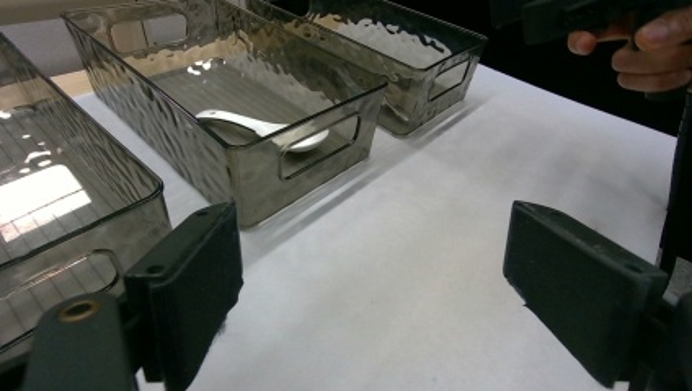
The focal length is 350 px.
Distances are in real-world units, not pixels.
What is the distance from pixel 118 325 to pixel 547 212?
9.2 cm

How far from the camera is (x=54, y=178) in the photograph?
265 mm

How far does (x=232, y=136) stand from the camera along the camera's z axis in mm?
332

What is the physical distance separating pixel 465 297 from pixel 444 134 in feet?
0.663

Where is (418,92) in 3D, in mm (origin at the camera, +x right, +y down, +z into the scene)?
(70, -97, 333)

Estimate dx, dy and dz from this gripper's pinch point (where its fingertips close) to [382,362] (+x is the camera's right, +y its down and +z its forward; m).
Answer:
(0.011, 0.089, 0.087)

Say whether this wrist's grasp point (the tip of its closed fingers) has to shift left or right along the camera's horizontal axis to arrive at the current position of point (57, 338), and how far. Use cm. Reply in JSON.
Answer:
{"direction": "left", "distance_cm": 5.4}

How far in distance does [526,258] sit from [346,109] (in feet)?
0.642

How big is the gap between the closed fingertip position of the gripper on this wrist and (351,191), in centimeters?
18.8

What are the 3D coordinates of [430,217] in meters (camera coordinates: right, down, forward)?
(0.070, 0.018, 0.289)

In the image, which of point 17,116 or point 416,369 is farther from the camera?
point 17,116

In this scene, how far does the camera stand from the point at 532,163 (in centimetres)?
36.7

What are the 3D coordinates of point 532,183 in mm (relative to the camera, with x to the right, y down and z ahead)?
(183, -11, 342)

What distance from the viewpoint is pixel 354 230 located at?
27.0 centimetres

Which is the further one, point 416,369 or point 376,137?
point 376,137

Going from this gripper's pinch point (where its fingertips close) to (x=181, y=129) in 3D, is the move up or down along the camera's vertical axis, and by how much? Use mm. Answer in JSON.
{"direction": "up", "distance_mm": 51}

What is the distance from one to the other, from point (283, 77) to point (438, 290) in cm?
27.0

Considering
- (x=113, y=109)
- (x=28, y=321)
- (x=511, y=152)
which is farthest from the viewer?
(x=511, y=152)

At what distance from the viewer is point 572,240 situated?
7.4 cm

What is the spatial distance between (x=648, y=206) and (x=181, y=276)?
0.425m

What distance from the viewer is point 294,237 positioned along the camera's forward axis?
25.8 centimetres

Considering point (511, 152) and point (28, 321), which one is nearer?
point (28, 321)

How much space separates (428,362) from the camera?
20.3 centimetres

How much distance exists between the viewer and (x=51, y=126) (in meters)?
0.306

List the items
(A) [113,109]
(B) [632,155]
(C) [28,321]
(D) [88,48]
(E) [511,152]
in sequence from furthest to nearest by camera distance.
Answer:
1. (B) [632,155]
2. (E) [511,152]
3. (A) [113,109]
4. (D) [88,48]
5. (C) [28,321]

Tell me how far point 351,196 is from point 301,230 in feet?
0.185

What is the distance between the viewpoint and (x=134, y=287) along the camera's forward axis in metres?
0.062
